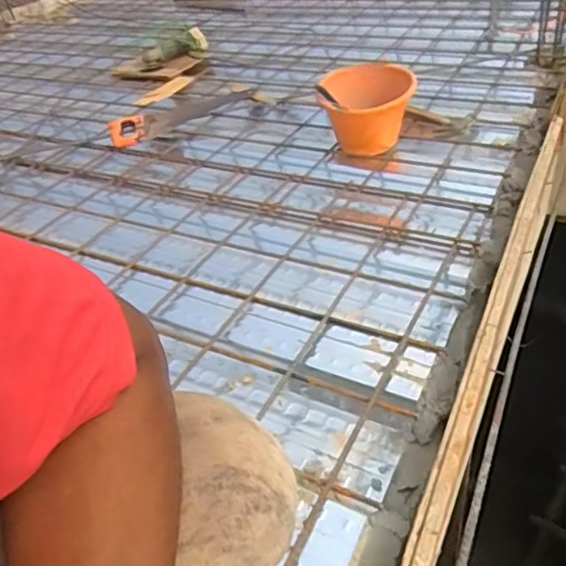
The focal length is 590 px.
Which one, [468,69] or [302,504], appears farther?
[468,69]

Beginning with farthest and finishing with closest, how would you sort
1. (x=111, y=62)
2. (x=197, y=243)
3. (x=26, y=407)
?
(x=111, y=62), (x=197, y=243), (x=26, y=407)

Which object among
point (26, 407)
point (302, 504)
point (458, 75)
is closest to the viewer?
point (26, 407)

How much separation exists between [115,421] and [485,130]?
1587 mm

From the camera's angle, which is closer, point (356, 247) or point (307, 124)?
point (356, 247)

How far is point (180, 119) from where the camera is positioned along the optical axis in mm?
1864

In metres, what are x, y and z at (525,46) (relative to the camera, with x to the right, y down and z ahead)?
(0.919, -0.902, 2.233)

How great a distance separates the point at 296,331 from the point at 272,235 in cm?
37.4

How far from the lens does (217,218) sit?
4.677 ft

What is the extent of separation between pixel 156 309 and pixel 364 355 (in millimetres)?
431

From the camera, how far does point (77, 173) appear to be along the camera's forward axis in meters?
1.68

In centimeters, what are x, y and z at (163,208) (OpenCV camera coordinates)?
(-30.2, -19.0, 147.6)

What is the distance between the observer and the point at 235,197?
1.46 meters

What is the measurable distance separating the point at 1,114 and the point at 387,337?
1.92m

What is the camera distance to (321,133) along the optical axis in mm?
1757

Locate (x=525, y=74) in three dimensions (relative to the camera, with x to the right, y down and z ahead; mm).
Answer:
(805, -695, 1960)

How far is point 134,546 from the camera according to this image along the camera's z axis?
28.0 cm

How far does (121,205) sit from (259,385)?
73.1 centimetres

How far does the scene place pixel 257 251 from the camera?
134.0 centimetres

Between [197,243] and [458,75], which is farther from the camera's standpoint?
[458,75]

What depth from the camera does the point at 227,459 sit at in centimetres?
35.5

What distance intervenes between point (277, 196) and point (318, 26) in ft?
5.08

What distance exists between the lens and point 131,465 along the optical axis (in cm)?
29.2
